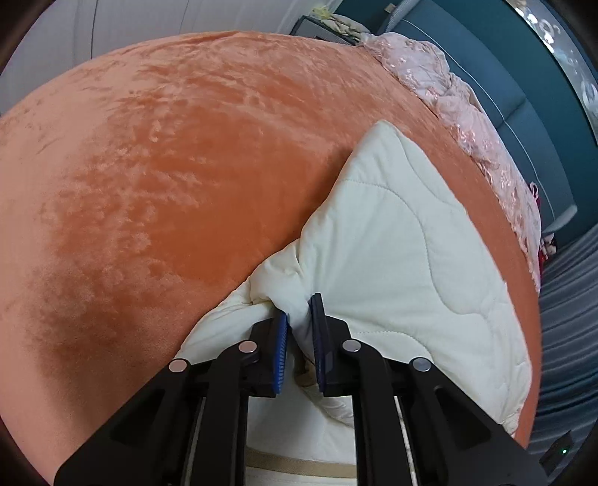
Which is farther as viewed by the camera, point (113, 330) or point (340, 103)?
point (340, 103)

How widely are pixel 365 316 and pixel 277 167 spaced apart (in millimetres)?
127

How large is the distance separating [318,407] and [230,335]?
5.8cm

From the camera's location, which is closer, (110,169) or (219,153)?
(110,169)

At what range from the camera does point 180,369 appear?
6.0cm

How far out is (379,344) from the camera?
12.0cm

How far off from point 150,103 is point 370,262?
216mm

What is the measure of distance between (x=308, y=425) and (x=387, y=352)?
2.48 inches

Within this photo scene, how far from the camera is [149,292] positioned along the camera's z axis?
0.10m

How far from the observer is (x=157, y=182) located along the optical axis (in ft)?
0.40

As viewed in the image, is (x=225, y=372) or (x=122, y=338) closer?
(x=225, y=372)

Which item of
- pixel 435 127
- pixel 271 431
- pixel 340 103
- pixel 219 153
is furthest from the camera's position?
pixel 435 127

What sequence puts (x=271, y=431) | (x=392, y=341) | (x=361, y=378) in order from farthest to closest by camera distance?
(x=392, y=341)
(x=271, y=431)
(x=361, y=378)

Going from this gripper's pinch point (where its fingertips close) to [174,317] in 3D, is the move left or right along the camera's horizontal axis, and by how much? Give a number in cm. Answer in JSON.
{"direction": "left", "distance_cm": 6.3}

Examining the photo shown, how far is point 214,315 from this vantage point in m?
0.10

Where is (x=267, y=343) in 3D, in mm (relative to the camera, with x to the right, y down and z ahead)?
(-12, 37, 79)

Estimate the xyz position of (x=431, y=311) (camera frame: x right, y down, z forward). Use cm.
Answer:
(10.1, 5.2, 15.0)

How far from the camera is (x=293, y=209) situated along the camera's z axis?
0.17m

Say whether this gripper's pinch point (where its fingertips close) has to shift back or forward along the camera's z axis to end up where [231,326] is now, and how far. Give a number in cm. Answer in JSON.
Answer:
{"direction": "back", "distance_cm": 3.6}

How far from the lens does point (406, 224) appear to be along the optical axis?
168 mm

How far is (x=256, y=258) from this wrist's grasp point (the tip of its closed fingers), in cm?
3.7

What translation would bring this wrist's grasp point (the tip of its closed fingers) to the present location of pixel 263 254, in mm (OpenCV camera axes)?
(-21, -28, 10)

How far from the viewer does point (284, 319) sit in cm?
9.6

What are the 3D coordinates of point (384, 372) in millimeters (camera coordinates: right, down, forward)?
(26, 40, 60)

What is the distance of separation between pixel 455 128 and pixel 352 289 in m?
1.03

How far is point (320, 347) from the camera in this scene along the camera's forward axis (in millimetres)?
76

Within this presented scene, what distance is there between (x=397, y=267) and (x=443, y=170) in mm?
405
